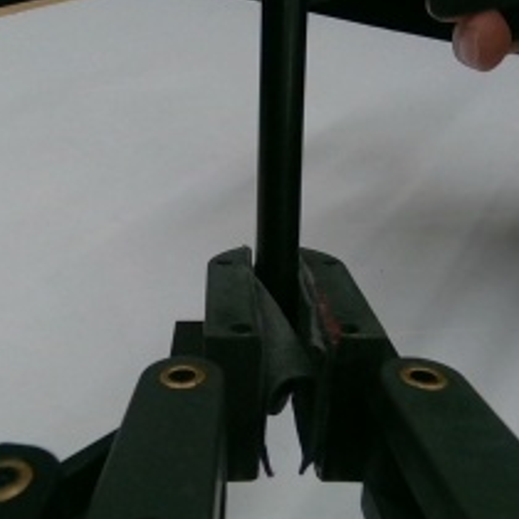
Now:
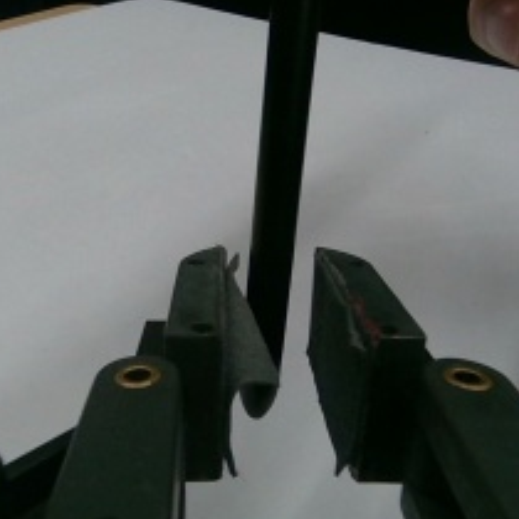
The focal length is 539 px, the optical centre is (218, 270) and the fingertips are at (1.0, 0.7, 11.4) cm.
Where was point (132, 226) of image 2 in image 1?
[151, 207]
